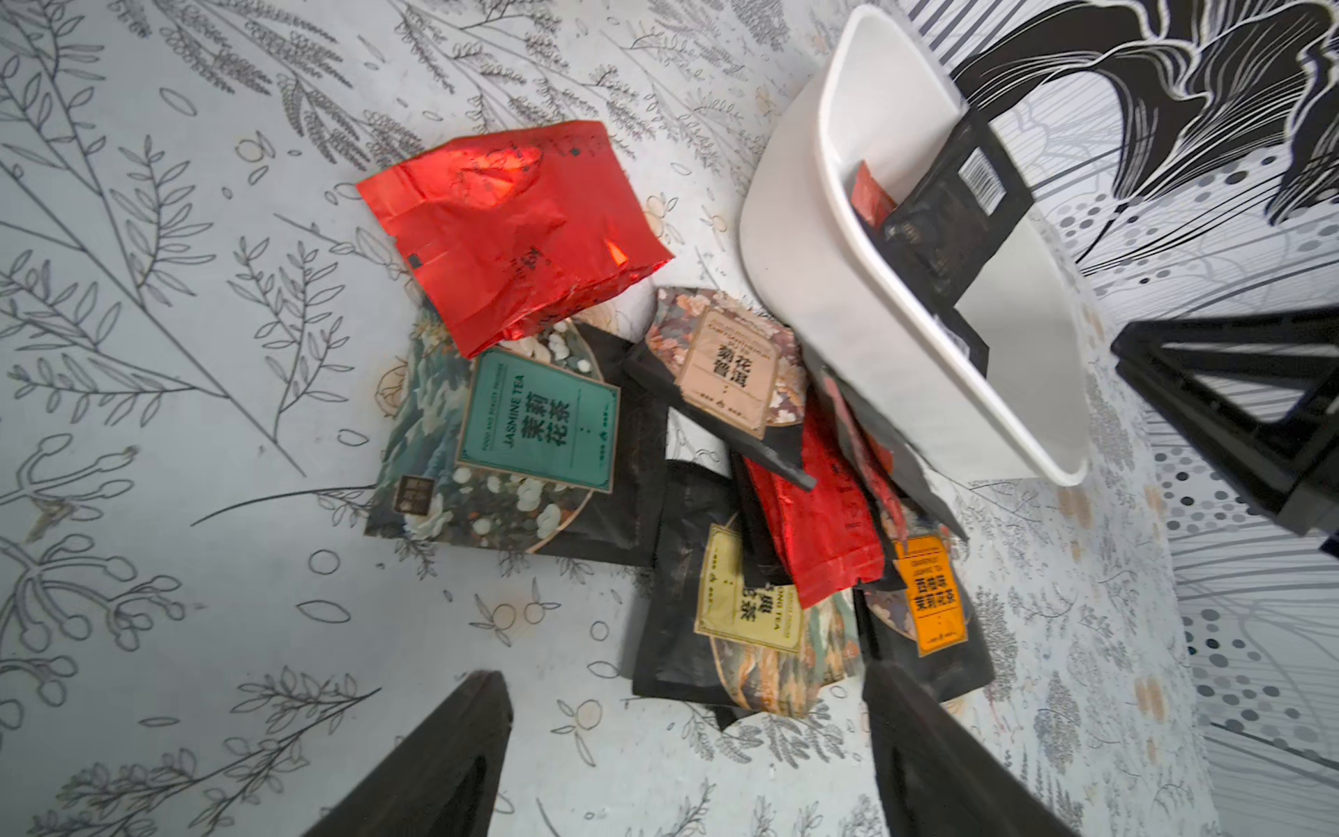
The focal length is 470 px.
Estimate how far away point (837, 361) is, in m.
0.240
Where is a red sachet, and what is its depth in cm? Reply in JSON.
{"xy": [513, 219], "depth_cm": 14.6}
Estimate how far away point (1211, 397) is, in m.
0.186
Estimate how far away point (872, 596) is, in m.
0.217
